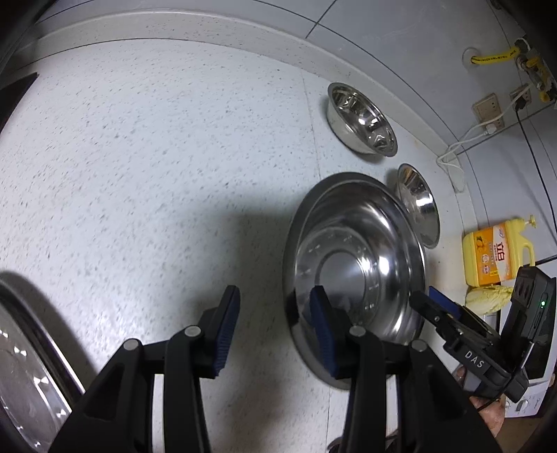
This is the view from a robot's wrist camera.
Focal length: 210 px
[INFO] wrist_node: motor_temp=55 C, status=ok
**The wider shallow bowl at (x=418, y=206) is how far from the small deep bowl at (x=360, y=122)? Report lengths in cm. Answer in a sentence.**
The Euclidean distance from the small deep bowl at (x=360, y=122) to the wider shallow bowl at (x=418, y=206) measures 16.0 cm.

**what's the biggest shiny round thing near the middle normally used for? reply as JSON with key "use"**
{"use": "holding or mixing food"}

**In this picture, how far from the camera is the small deep bowl at (x=360, y=122)? Report lengths in cm. Answer in a sentence.**
The small deep bowl at (x=360, y=122) is at a depth of 27.4 cm.

**Can you tell if the wider shallow bowl at (x=418, y=206) is closer to the camera than pixel (x=442, y=118)?**
Yes

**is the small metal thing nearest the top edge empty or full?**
It's empty.

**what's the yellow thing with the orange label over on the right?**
It's a plastic jug with a handle.

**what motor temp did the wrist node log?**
The wrist node logged a motor temp of 55 C.

